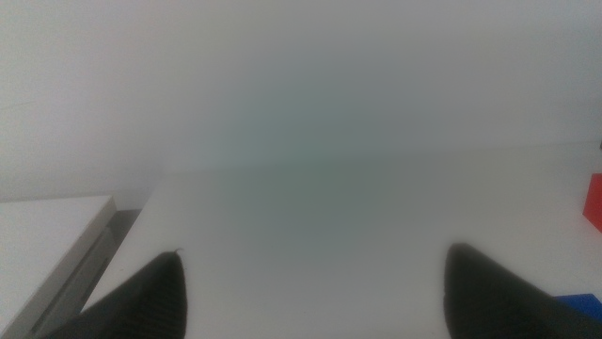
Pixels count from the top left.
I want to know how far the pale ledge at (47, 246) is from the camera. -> Looking through the camera, the pale ledge at (47, 246) is about 494 mm away.
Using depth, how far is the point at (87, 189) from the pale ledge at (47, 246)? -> Measured point to point, the point at (87, 189) and the pale ledge at (47, 246) are 181 mm apart.
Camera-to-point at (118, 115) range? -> Measured from the camera, the point at (118, 115) is 609 mm away.
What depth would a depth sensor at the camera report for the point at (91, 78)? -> The camera's distance to the point at (91, 78) comes out to 585 mm.
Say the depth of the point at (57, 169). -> The depth of the point at (57, 169) is 645 mm.
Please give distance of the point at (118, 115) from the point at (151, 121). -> The estimated distance from the point at (151, 121) to the point at (118, 115) is 46 mm.
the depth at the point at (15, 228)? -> In camera coordinates, the point at (15, 228) has a depth of 537 mm.
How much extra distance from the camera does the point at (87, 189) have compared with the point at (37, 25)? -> The depth gap between the point at (37, 25) and the farther point at (87, 189) is 108 mm.
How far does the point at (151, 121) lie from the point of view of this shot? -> From the lens, the point at (151, 121) is about 613 mm away.
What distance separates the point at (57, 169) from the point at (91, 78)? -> The vector from the point at (57, 169) to the point at (91, 78) has a length of 160 mm.
